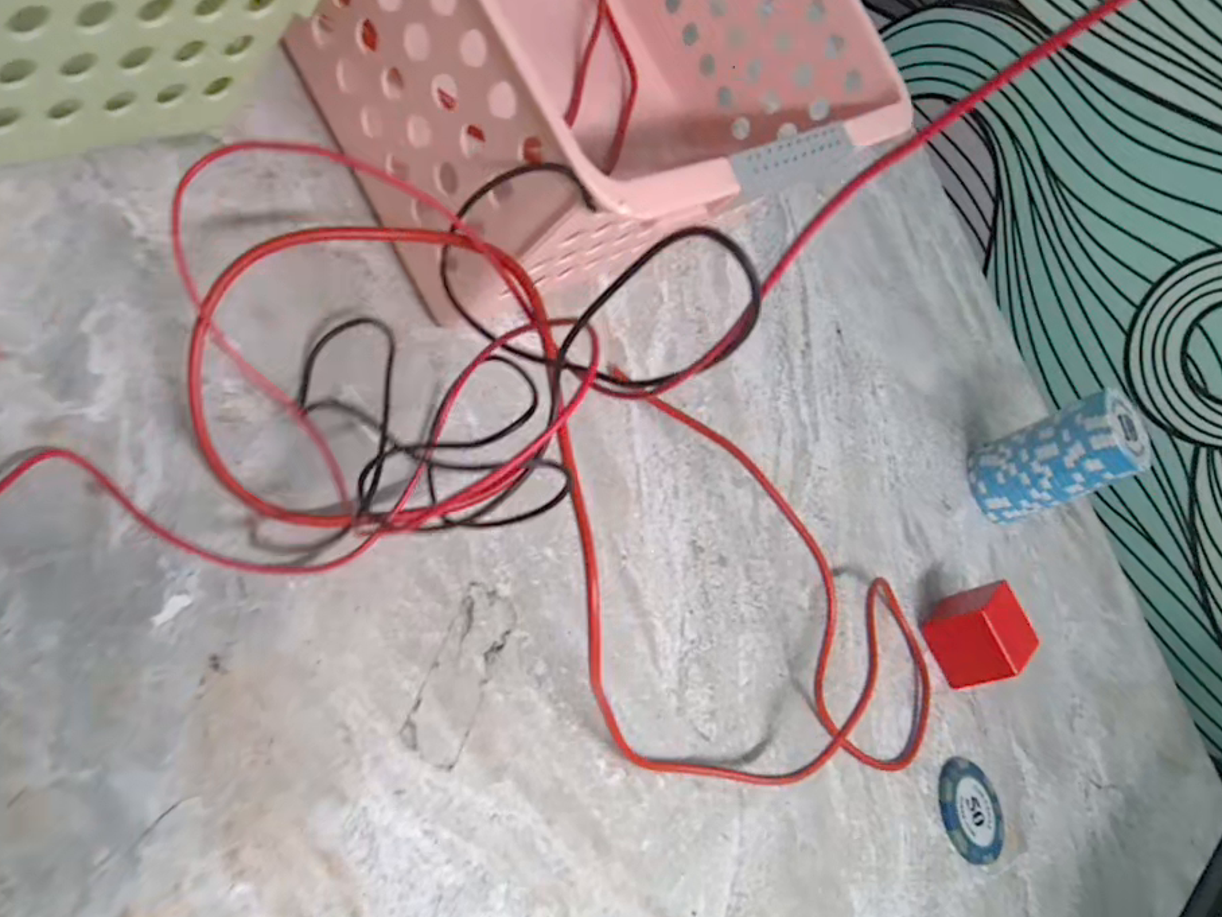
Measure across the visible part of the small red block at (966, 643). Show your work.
Physical span: about 4.1 cm
Edges: (934, 659), (1025, 614)
Span in pixels = sqrt((1025 - 934)^2 + (659 - 614)^2) = 102 px
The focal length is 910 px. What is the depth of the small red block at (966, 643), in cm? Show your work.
Depth = focal length * physical span / span in pixels = 910 * 4.1 / 102 = 36.6 cm
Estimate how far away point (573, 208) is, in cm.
24.0
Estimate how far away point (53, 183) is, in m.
0.239
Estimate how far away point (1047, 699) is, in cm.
44.2
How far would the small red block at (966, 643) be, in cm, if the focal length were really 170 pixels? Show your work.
Depth = focal length * physical span / span in pixels = 170 * 4.1 / 102 = 6.8 cm
